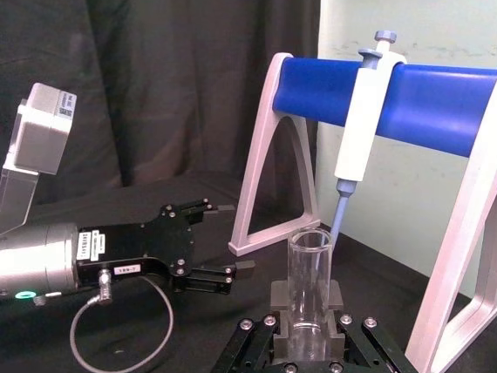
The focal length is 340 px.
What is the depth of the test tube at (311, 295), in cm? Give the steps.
Physical span: about 1.6 cm
Opposite edges: (289, 295), (328, 295)
Apparent span = 328 - 289 = 39 px
Depth = focal length * physical span / apparent span = 340 * 1.6 / 39 = 13.9 cm
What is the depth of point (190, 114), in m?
0.753
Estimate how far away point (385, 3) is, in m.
0.706
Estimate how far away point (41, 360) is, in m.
0.330
